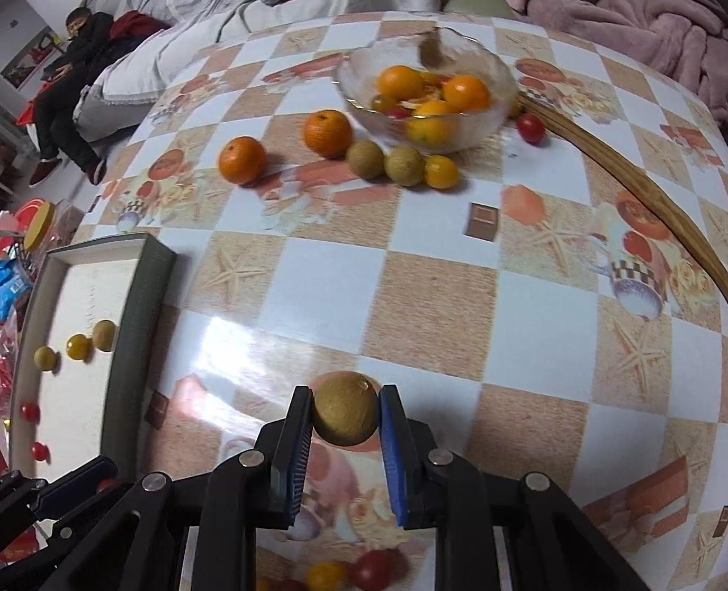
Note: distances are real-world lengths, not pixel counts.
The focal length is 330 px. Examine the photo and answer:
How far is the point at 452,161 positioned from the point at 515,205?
0.048m

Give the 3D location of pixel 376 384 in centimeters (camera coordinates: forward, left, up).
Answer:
(16.4, -0.7, -4.6)

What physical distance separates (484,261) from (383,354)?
0.256 feet

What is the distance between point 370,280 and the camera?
18.5cm

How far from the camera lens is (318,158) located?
0.229m

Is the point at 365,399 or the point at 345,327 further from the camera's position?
the point at 345,327

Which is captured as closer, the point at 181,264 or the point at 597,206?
the point at 597,206

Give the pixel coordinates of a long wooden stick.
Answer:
[678, 220]

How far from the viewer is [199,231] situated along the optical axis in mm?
228

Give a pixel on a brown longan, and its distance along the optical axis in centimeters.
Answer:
(345, 407), 10.6 centimeters

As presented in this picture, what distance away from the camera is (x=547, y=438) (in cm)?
13.7

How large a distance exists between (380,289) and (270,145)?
0.164m

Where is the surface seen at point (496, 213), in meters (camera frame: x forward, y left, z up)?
(0.186, -0.082, 0.051)

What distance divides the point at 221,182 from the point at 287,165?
0.201ft

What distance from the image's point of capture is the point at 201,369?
186mm

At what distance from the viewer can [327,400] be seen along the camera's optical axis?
108 millimetres

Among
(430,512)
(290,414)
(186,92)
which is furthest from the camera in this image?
(186,92)

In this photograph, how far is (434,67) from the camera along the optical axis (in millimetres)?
232

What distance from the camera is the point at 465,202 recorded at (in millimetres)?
193
